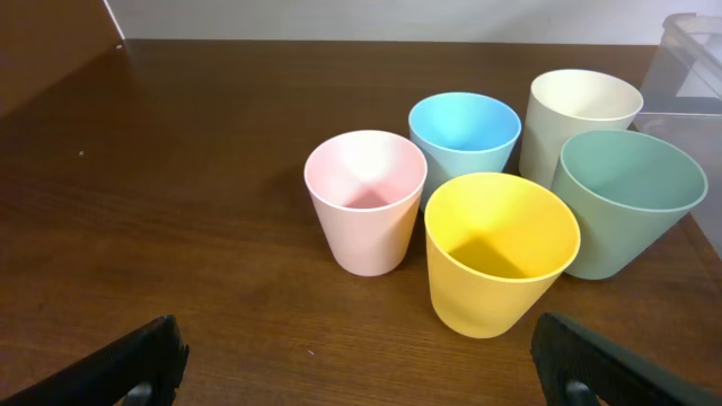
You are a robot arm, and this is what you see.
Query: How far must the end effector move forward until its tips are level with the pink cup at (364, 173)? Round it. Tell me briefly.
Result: 18 cm from the fingertips.
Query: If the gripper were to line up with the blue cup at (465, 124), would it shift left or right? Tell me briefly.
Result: Right, as far as I can tell.
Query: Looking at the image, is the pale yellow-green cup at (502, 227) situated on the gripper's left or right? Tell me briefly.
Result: Right, as far as I can tell.
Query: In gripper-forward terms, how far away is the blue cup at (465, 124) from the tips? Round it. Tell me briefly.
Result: 22 cm or so.
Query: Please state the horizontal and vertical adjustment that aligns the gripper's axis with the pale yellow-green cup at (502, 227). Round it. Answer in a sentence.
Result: Move the gripper 9 cm to the right and 4 cm down.
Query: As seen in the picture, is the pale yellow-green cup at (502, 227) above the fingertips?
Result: Yes.
